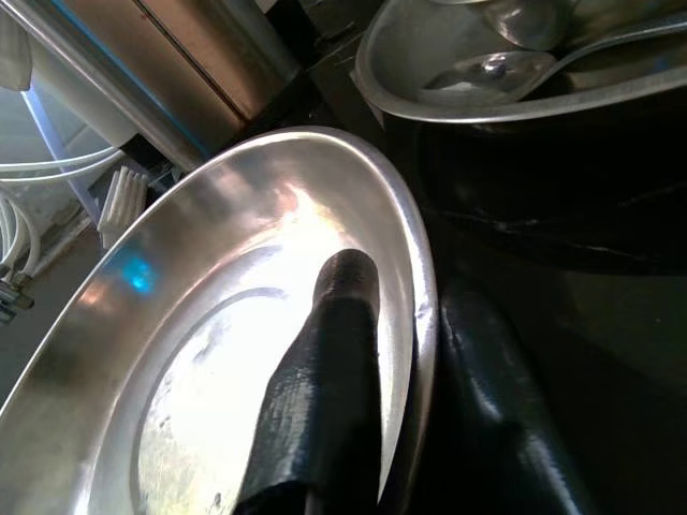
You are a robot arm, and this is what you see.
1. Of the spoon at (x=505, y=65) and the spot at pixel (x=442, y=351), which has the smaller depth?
The spot at pixel (x=442, y=351) is nearer.
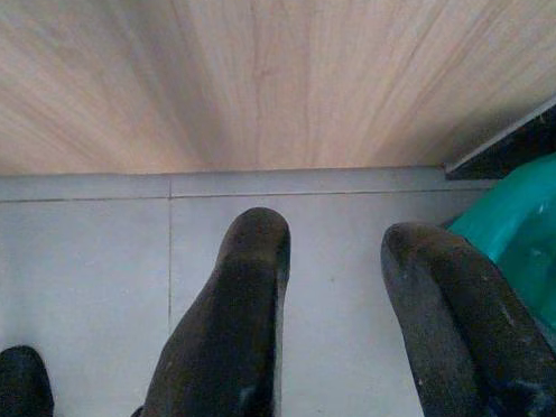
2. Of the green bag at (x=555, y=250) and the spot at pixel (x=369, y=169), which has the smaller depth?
The green bag at (x=555, y=250) is nearer.
